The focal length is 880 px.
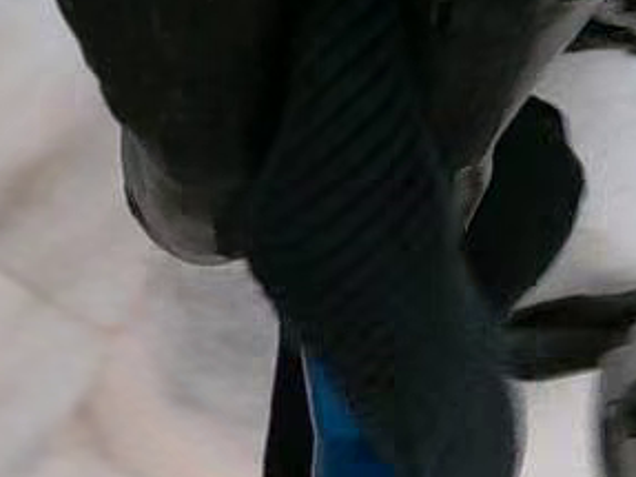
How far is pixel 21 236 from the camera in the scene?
2.716ft

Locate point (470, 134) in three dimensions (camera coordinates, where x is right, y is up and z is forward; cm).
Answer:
(1.1, 0.8, 6.6)

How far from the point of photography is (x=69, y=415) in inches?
33.65

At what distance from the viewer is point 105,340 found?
33.02 inches

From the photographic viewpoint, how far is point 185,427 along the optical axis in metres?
0.849

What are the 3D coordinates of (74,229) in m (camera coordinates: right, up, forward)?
(-0.231, 0.008, 0.823)

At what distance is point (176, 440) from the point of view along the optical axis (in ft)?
2.794

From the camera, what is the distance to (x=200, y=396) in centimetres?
84.2

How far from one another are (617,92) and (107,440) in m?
0.571

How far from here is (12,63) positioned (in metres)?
0.803

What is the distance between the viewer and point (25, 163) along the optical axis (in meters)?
0.816

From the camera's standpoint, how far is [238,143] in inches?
2.50

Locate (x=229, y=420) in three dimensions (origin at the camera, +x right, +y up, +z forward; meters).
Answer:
(-0.087, -0.177, 0.845)
